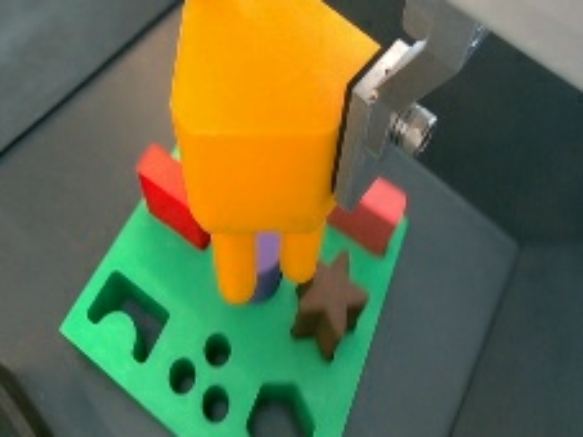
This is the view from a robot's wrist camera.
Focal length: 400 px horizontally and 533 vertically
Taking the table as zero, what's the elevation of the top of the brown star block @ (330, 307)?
About 3.9 inches.
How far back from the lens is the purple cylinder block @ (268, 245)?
About 12.4 inches.
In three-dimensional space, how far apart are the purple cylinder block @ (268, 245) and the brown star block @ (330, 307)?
About 2.3 inches.
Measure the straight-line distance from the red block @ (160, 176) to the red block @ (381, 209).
About 7.3 inches.
